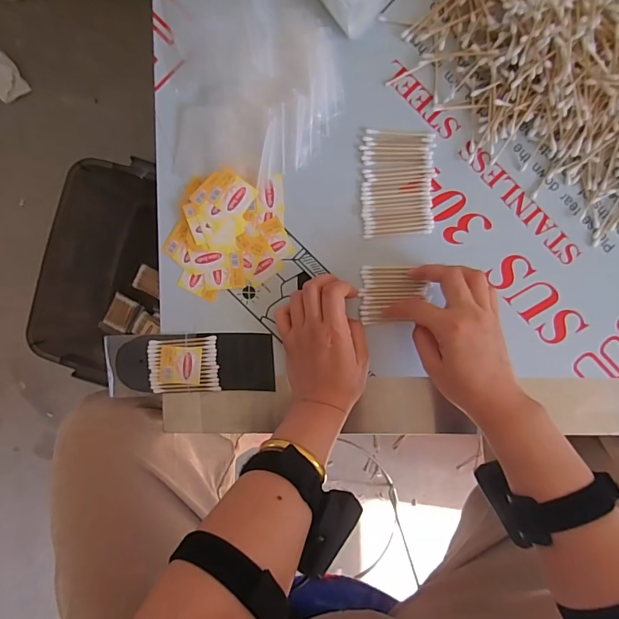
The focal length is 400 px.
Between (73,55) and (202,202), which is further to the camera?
(73,55)

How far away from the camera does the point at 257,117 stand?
0.407 meters

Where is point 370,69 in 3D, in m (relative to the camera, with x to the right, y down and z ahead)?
(0.064, -0.248, 0.412)

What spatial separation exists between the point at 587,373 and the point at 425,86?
349 millimetres

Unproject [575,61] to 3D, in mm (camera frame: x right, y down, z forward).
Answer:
(248, -231, 368)

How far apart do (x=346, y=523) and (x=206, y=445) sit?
232 millimetres

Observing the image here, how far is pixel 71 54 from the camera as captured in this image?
0.901 meters

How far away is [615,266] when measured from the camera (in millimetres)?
425

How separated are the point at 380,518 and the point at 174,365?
69.4 centimetres

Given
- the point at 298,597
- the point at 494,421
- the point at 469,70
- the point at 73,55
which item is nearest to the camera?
the point at 494,421

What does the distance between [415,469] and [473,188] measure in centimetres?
68.3

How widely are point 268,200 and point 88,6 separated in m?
0.854

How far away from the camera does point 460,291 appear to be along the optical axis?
0.351 metres

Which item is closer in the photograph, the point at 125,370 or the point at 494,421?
the point at 494,421

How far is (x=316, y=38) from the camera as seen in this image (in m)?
0.400

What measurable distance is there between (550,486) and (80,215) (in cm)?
82.1

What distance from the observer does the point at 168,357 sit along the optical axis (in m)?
0.424

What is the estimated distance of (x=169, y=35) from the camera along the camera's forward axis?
0.421 m

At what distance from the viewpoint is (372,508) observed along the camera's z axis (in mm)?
897

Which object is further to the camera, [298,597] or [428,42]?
[298,597]

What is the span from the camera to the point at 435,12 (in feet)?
1.331

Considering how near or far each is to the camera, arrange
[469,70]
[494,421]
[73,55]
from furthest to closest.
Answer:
[73,55]
[469,70]
[494,421]

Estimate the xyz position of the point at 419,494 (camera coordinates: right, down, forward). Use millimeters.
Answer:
(251, 419, 891)
